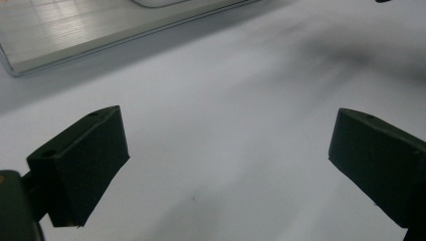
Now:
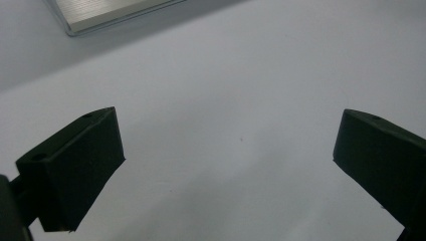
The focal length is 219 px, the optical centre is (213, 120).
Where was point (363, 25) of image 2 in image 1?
[325, 59]
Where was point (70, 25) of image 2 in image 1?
[13, 65]
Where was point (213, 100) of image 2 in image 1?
[166, 150]
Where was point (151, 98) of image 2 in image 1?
hidden
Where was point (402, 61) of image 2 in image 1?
[363, 97]
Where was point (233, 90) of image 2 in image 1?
[189, 137]
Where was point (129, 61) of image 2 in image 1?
[77, 105]
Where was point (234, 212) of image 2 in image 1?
out of view
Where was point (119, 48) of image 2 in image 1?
[68, 90]
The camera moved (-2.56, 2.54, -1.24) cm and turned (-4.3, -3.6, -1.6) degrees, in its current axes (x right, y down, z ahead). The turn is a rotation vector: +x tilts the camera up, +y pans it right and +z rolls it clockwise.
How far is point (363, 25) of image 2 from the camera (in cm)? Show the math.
Match in image 1: (325, 59)
Lens distortion: small
Corrected for the turn = (325, 59) rotated by (4.3, 3.6, 1.6) degrees = (348, 42)
Shift in y = 42 − 25 = 17 px
Pixels from centre = 42 − 120 = -78 px
Depth = (focal length × move down − pixels from centre × move ahead) / shift = (219 × 2.54 − (-78) × (-1.24)) / 17 = (556.26 − 96.72) / 17 = 459.54 / 17 = 27.0 cm
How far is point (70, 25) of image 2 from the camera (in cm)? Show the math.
Match in image 1: (13, 65)
Lens distortion: small
Corrected for the turn = (13, 65) rotated by (4.3, 3.6, 1.6) degrees = (35, 45)
Shift in x = 35 − 70 = -35 px
Pixels from centre = 35 − 213 = -178 px
Depth = (focal length × move right − pixels from centre × move ahead) / shift = (219 × (-2.56) − (-178) × (-1.24)) / (-35) = (-560.64 − 220.72) / (-35) = -781.36 / (-35) = 22.3 cm
